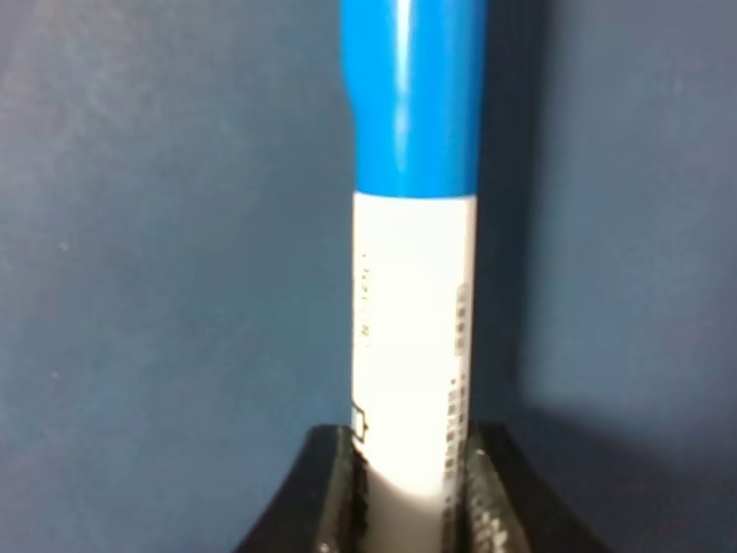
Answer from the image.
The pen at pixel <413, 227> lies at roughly 93 mm from the camera.
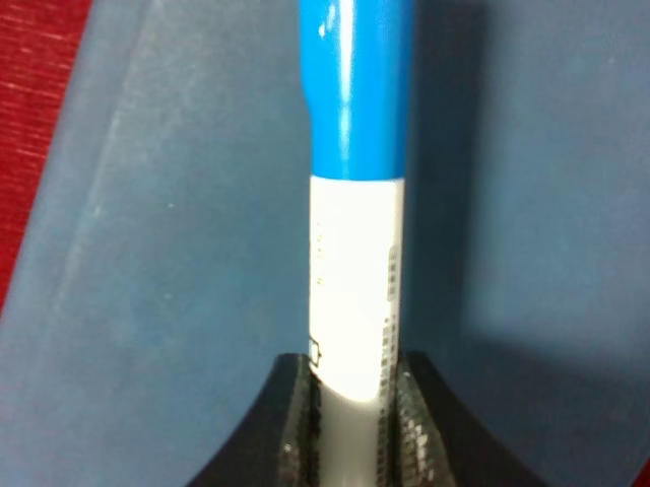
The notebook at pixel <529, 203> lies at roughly 134 mm from the camera.
